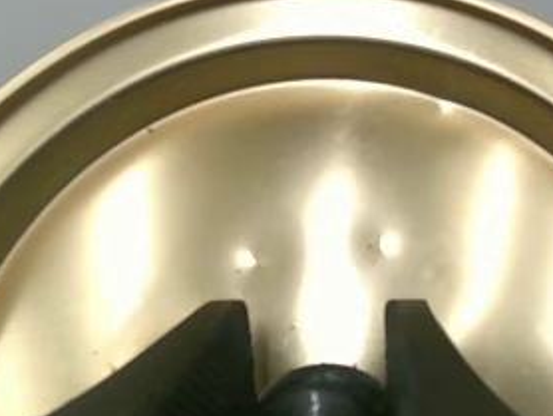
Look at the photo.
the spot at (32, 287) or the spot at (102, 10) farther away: the spot at (102, 10)
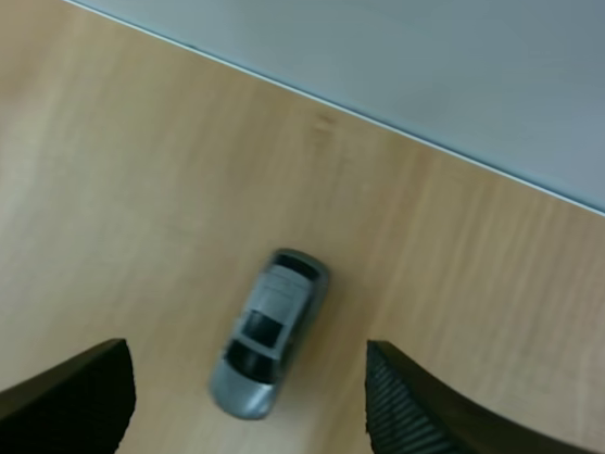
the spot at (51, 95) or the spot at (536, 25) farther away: the spot at (51, 95)
